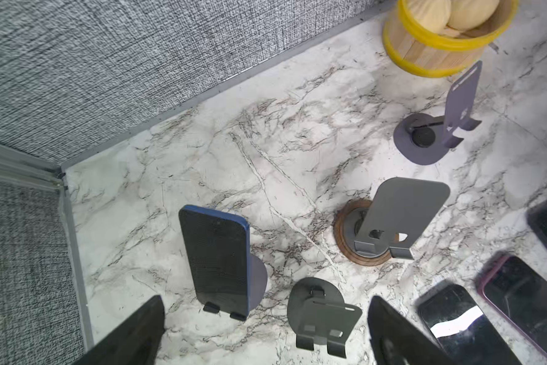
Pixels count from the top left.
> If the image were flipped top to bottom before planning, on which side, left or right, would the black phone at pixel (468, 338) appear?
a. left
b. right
b
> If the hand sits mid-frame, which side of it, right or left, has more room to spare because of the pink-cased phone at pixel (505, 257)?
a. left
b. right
a
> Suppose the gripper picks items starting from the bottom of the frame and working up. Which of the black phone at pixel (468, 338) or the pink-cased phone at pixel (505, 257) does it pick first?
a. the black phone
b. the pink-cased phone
a
